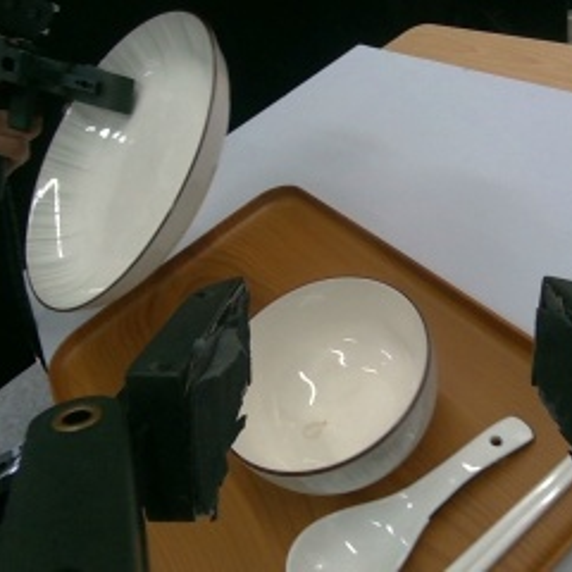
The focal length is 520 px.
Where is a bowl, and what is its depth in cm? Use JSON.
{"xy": [337, 408], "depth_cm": 28.1}
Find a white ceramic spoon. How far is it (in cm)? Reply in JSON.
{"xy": [363, 539], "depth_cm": 24.3}
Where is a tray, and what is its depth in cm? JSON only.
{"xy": [284, 244], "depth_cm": 43.9}
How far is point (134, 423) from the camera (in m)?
0.069
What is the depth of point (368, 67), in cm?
61.3
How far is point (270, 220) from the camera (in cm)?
47.0
